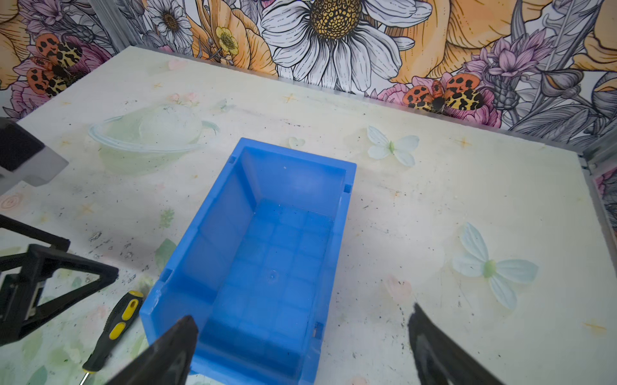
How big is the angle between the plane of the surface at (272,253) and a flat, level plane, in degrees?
2

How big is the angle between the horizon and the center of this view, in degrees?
56

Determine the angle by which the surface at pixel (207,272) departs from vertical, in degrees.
1

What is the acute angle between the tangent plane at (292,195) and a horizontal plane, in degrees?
88

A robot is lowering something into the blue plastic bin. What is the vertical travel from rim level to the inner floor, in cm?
11

